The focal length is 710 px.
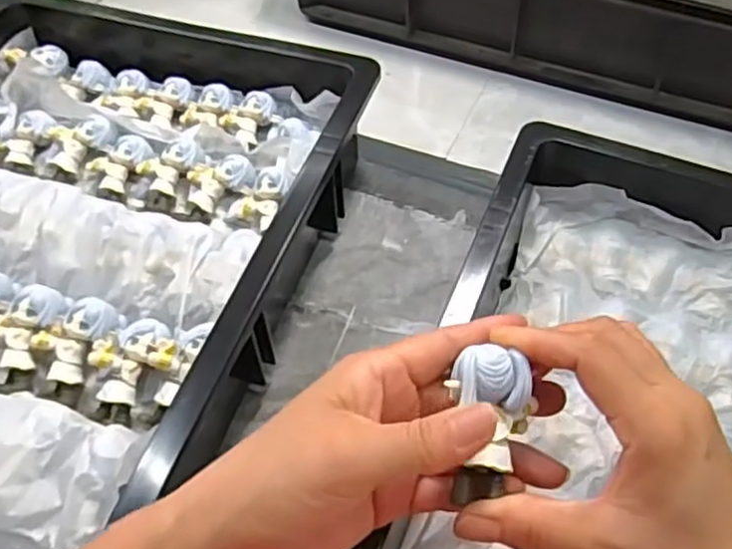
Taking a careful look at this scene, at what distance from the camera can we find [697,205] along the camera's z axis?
17.25 inches

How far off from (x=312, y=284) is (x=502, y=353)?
23.0cm

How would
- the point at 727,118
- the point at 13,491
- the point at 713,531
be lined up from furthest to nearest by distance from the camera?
the point at 727,118 > the point at 13,491 > the point at 713,531

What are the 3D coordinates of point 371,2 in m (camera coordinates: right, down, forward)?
(0.006, -0.236, 0.602)

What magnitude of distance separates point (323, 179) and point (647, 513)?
26.0cm

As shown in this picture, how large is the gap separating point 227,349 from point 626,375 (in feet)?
0.64

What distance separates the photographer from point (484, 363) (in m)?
0.27

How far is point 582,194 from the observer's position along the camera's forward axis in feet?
1.52

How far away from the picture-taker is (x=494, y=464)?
27.1 cm

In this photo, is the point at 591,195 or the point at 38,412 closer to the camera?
the point at 38,412

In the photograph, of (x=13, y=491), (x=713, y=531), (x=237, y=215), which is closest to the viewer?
(x=713, y=531)

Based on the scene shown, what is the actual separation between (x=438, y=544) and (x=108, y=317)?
21.4 centimetres

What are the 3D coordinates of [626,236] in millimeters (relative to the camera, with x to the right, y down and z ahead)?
(176, -25, 459)

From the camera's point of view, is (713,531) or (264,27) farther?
(264,27)

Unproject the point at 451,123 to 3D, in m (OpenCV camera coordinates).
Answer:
(0.071, -0.125, 0.572)

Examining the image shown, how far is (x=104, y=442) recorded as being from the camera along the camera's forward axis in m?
0.37

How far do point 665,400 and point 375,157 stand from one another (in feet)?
1.12

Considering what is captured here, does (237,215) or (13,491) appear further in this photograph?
(237,215)

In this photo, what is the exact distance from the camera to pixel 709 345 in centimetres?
41.4

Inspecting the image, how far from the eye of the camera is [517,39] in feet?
1.87

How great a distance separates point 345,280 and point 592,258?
0.548 feet

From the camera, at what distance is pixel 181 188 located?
0.50m

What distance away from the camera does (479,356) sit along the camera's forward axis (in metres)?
0.28
